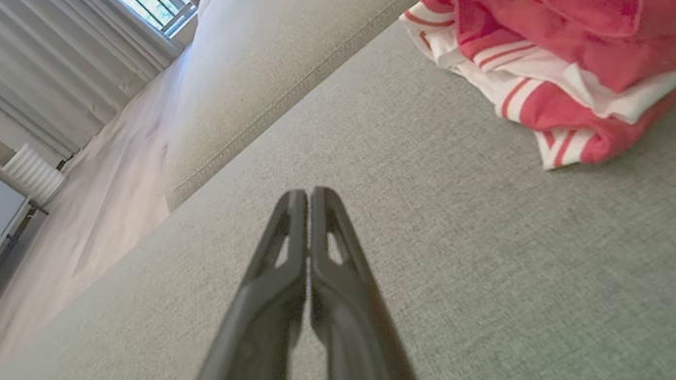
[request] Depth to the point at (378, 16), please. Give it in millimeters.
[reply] 565mm
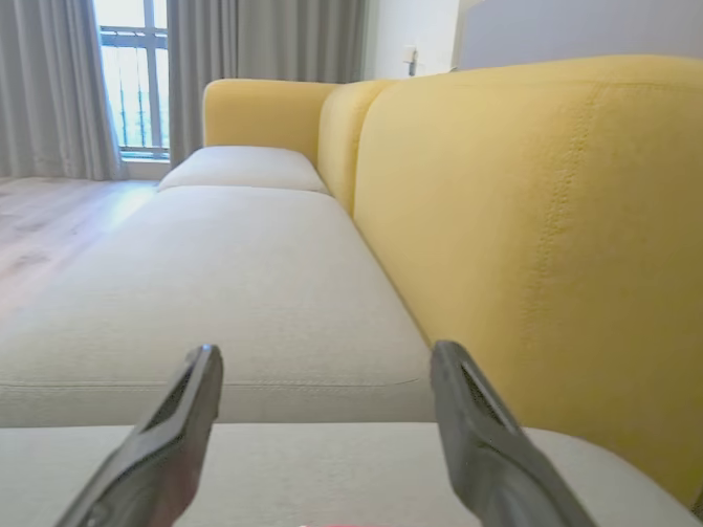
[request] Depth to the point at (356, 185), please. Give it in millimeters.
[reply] 1565mm
